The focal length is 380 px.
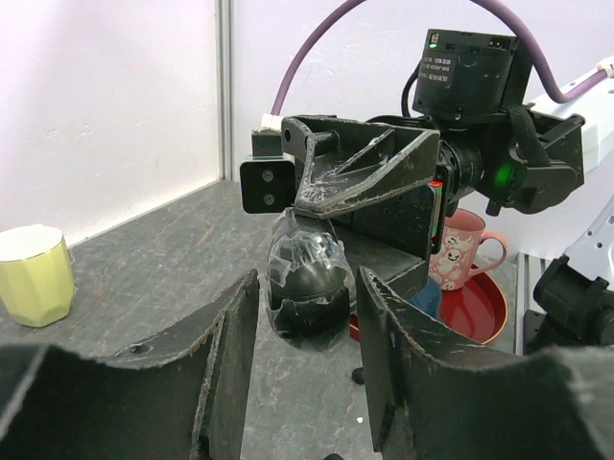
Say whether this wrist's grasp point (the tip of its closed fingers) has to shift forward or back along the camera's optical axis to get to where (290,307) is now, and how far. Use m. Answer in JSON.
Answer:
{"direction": "back", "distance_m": 0.031}

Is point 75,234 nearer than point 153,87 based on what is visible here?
Yes

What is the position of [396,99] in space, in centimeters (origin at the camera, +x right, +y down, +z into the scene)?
(16.8, -26.4, 74.8)

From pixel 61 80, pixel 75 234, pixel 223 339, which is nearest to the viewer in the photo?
pixel 223 339

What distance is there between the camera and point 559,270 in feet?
1.445

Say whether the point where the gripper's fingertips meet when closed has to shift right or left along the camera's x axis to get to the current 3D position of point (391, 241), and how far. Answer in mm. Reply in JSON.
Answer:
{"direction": "right", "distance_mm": 45}

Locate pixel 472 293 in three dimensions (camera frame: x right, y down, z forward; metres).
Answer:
(0.264, 0.103, 0.618)

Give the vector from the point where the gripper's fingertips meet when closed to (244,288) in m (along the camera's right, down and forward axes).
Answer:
(-0.020, 0.000, -0.029)

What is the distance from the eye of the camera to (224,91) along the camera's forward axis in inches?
35.55

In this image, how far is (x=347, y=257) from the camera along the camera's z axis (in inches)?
7.79

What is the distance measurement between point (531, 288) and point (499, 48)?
55.2 cm

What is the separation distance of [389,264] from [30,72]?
627 millimetres

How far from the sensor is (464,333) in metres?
0.533

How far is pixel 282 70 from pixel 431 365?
0.866 meters

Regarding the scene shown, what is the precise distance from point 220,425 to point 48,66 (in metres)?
0.681

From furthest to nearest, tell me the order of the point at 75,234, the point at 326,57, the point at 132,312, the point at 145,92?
the point at 326,57 > the point at 145,92 > the point at 75,234 > the point at 132,312

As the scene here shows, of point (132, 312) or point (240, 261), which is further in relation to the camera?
point (240, 261)

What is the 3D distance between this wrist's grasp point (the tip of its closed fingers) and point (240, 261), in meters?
0.519

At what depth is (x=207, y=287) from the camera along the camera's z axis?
0.580 metres

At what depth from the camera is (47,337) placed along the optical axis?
0.466 meters

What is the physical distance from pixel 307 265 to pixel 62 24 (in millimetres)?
669

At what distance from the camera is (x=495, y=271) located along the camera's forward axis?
692 millimetres

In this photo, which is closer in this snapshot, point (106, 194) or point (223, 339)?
point (223, 339)

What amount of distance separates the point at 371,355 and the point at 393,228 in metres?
0.110

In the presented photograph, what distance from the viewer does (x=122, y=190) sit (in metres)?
0.743

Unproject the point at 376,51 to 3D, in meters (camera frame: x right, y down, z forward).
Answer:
(0.125, -0.352, 0.730)

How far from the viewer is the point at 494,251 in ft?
2.544
